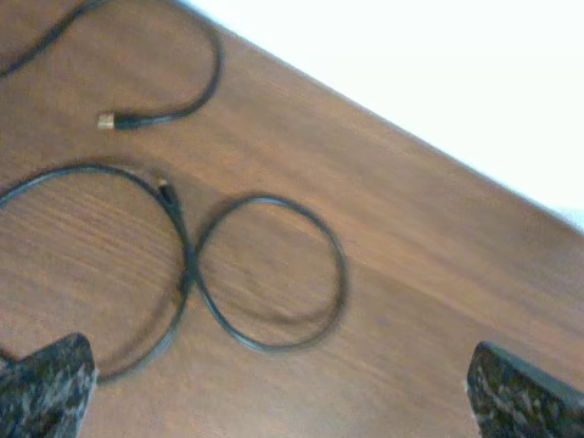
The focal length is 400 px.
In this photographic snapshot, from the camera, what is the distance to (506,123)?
0.349 metres

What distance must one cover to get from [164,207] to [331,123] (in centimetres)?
17.9

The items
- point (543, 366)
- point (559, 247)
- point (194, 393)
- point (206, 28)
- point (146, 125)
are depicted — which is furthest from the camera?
point (559, 247)

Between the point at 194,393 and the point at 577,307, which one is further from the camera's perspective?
the point at 577,307

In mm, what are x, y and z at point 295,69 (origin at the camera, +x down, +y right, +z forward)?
(-148, 3, 392)

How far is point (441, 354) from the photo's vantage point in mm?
374

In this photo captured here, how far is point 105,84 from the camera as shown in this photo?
341 millimetres

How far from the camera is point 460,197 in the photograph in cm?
41.3

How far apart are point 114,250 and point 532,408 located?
1.013 feet

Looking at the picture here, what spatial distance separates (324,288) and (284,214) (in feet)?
0.250

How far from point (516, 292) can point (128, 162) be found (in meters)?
0.400

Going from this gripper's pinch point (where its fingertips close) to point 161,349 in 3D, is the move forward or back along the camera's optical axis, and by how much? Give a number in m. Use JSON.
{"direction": "forward", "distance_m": 0.216}

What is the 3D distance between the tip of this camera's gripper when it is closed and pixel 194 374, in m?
0.251

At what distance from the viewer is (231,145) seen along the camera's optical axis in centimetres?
36.0

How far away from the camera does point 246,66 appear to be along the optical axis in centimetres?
37.9

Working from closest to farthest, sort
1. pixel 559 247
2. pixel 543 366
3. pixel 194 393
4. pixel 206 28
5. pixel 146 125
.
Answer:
1. pixel 194 393
2. pixel 146 125
3. pixel 206 28
4. pixel 543 366
5. pixel 559 247

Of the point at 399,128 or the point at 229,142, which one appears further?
the point at 399,128

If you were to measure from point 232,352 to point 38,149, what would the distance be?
9.05 inches

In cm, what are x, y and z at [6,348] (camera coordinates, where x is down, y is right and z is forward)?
(9.5, -21.0, 28.6)

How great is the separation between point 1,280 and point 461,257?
405mm

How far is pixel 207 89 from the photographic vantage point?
363mm

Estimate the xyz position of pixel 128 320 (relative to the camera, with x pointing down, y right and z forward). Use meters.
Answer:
(0.080, -0.130, 0.311)

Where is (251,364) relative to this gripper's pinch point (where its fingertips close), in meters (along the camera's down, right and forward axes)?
(0.087, -0.032, 0.233)

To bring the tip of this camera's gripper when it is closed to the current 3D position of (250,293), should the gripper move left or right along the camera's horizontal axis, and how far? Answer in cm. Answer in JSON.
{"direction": "left", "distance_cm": 3.5}

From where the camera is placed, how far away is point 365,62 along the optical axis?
353mm

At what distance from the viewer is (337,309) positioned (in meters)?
0.357

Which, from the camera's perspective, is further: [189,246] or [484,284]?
[484,284]
